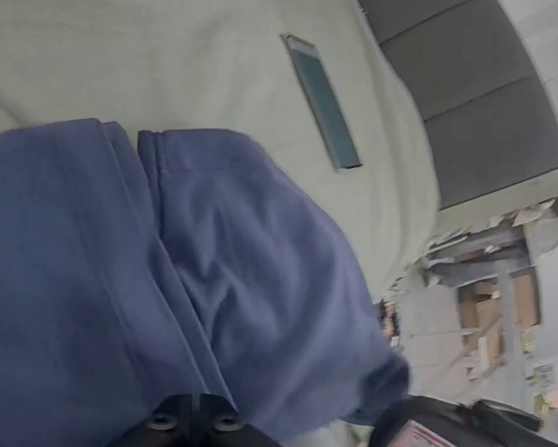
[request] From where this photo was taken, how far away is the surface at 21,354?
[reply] Its depth is about 92 mm.
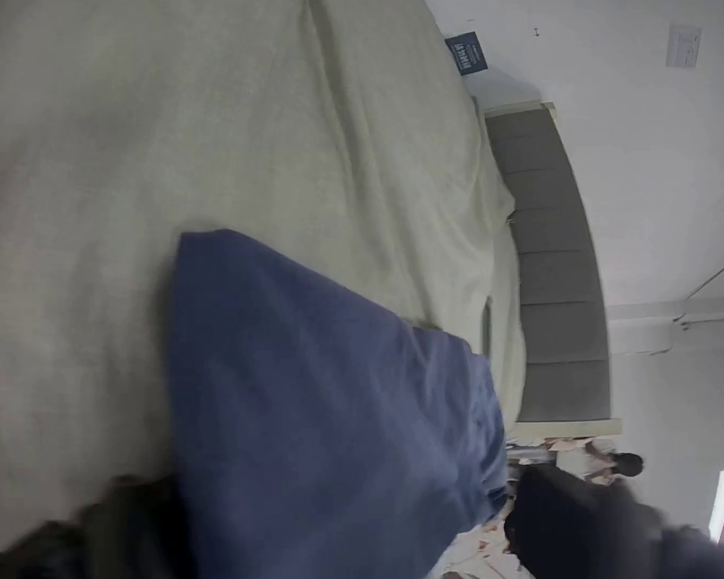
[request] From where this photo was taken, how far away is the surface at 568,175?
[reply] Its depth is about 828 mm.
